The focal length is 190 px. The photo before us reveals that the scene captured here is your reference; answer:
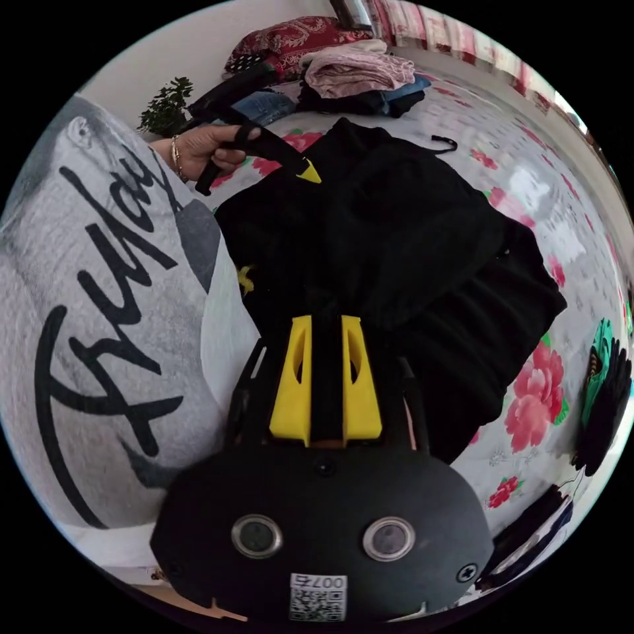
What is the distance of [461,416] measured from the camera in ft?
0.62

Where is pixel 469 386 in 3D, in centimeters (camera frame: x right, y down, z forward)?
(18.9, 7.6, 17.8)

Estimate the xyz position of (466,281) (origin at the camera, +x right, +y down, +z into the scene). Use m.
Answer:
(0.209, -0.060, 0.207)

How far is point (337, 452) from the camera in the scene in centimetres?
4.8

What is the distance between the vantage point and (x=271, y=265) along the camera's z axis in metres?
0.28

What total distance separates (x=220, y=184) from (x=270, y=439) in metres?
0.64

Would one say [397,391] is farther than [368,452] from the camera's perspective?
Yes

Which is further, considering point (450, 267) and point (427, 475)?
point (450, 267)

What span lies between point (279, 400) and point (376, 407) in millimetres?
38

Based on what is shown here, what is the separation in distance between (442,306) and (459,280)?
0.04 meters

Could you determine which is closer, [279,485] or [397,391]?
[279,485]

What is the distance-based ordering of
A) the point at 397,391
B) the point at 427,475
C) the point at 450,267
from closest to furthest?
the point at 427,475 < the point at 397,391 < the point at 450,267

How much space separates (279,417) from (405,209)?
28.6 cm

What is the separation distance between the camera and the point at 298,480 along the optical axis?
1.62 inches

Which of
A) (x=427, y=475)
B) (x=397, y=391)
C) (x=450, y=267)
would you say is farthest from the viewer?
(x=450, y=267)

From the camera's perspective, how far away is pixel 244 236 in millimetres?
302

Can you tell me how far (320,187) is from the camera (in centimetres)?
26.8

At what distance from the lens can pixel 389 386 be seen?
0.241ft

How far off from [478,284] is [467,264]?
38mm

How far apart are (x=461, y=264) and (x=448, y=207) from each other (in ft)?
0.33

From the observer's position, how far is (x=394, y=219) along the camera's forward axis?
22.0cm

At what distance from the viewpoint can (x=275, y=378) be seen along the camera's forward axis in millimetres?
80

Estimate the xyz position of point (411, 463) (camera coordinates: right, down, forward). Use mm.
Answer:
(28, 41, 42)
